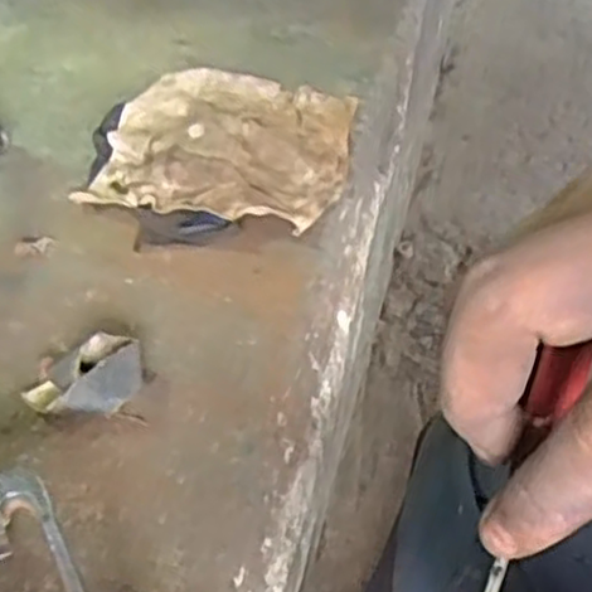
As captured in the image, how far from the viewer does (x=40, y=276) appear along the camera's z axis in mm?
526

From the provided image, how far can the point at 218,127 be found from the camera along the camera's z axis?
0.60 metres

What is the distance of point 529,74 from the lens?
1.13m

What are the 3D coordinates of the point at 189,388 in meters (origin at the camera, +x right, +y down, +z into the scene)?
(-0.054, 0.048, 0.454)

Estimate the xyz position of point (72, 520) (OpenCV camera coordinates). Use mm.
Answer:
(-101, 102, 395)

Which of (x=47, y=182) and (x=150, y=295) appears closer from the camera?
(x=150, y=295)

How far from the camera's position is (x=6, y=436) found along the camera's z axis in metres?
0.44

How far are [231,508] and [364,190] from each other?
0.868ft

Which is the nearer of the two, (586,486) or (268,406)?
(586,486)

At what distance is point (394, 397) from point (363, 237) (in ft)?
0.74

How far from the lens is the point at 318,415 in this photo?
1.558 ft

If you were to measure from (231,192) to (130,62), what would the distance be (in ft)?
0.69

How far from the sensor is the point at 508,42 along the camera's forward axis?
1211 millimetres

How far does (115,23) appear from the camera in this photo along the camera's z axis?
774 millimetres

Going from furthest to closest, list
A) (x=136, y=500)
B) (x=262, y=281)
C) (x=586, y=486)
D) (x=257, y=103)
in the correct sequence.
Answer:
(x=257, y=103) → (x=262, y=281) → (x=136, y=500) → (x=586, y=486)

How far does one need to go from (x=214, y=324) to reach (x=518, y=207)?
537 millimetres

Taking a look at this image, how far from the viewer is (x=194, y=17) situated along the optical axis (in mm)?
772

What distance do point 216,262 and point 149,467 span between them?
15.1 centimetres

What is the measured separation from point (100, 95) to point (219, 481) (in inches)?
14.66

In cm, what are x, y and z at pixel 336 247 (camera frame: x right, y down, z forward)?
(2.5, -2.8, 54.1)

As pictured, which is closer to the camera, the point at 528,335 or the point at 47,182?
the point at 528,335

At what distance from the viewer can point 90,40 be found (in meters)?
0.75

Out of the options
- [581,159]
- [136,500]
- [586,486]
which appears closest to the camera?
[586,486]
